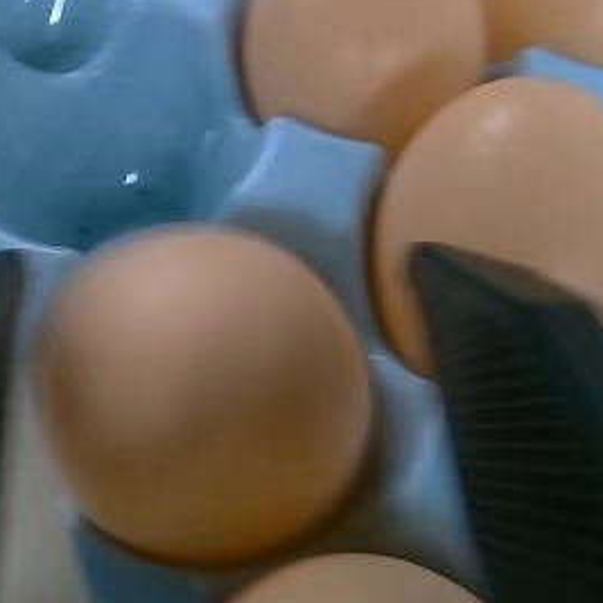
I need the width of the egg at (x=199, y=362). Answer in inches. -> Approx. 1.5 inches.
